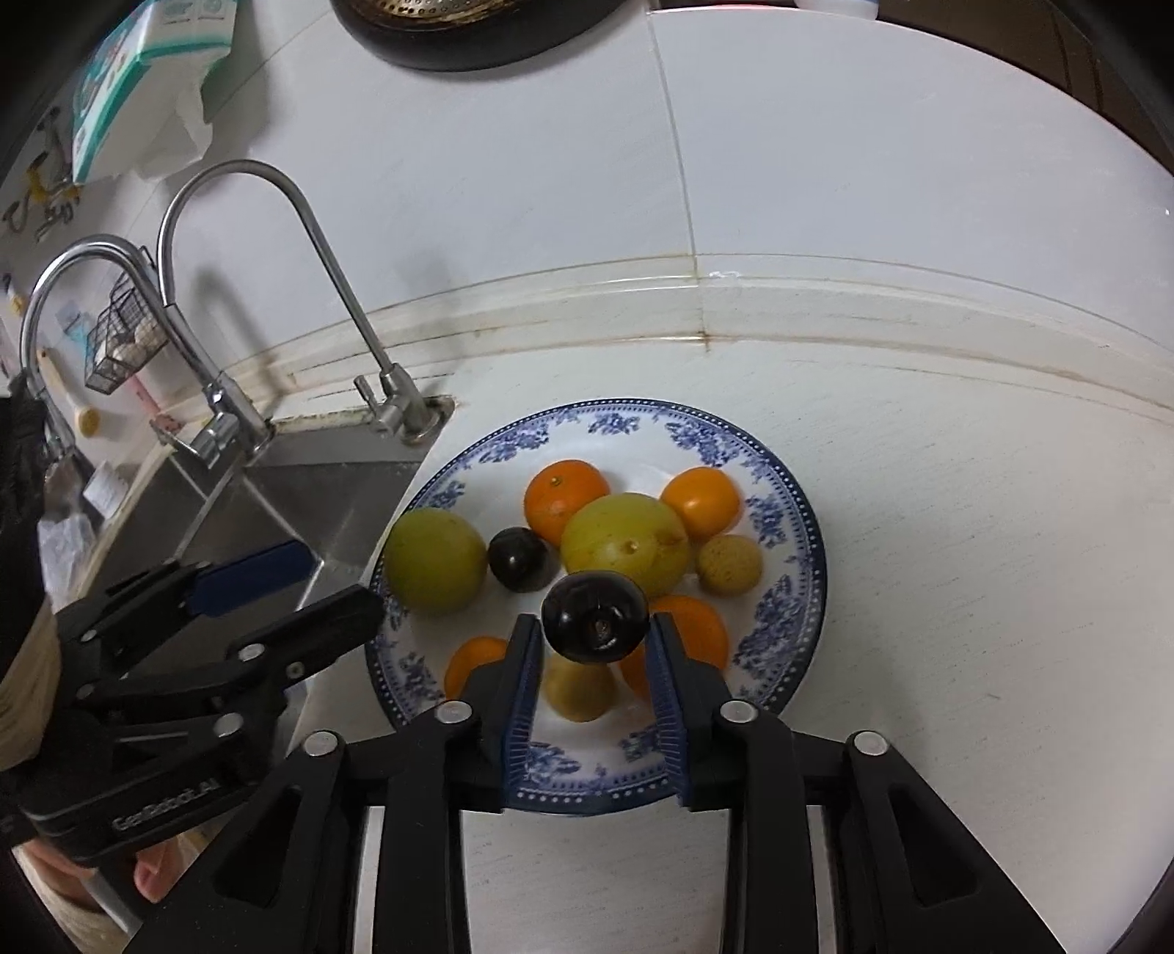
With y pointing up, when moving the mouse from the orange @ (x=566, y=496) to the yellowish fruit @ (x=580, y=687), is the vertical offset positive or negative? negative
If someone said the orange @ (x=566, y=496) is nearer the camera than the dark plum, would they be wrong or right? wrong
